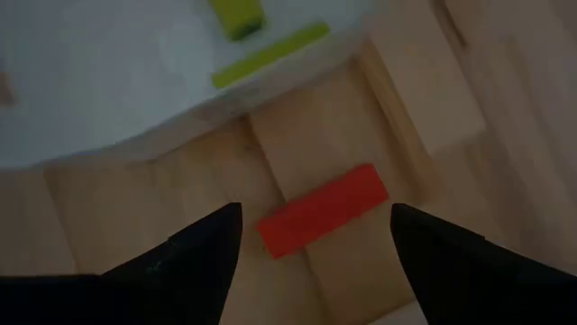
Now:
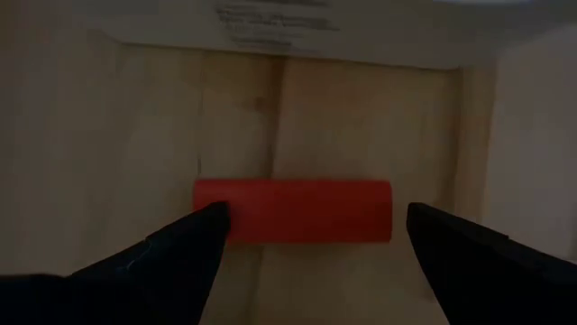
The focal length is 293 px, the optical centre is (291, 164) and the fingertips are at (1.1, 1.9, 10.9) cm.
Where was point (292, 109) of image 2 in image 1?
[269, 143]
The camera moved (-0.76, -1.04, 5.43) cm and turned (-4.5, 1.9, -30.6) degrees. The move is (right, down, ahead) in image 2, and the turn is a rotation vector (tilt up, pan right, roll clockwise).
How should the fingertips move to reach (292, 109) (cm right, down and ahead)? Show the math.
Same point in image 1: (269, 143)
Lens distortion: small
With the camera's turn undone = (269, 143) rotated by (4.5, -1.9, 30.6) degrees = (279, 110)
Disparity in x = 279 - 292 = -13 px
Pixels from centre = 279 - 291 = -12 px
Depth = (focal length × move right - pixels from centre × move ahead) / disparity = (293 × (-0.76) - (-12) × 5.43) / (-13) = (-222.68 - (-65.16)) / (-13) = -157.52 / (-13) = 12.1 cm
Right of the camera = (x - centre x) × depth / focal length = (292 - 291) × 12.1 / 293 = 0.0 cm
Down from the camera = (y - centre y) × depth / focal length = (109 - 164) × 12.1 / 293 = -2.3 cm
Offset = (right, down, depth) - fingertips = (0.0, -2.3, 12.1) - (1.1, 1.9, 10.9) = (-1.1, -4.2, 1.2) cm
If I closed now, would that point be between the fingertips? no
